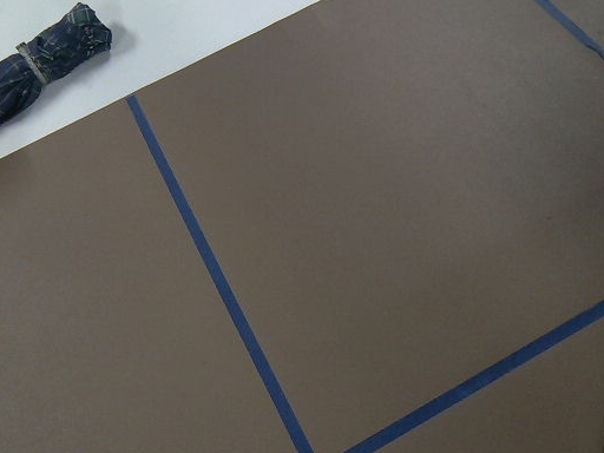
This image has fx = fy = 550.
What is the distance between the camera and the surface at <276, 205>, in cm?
Relative to the camera, the surface at <276, 205> sits at a depth of 48.0 centimetres.
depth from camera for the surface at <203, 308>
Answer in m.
From the lens, the surface at <203, 308> is about 0.446 metres away.
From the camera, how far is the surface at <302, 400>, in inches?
Relative to the camera, the surface at <302, 400> sits at a depth of 15.9 inches.
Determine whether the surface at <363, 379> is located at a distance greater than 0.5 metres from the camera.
no
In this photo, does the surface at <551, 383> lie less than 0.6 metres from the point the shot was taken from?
yes
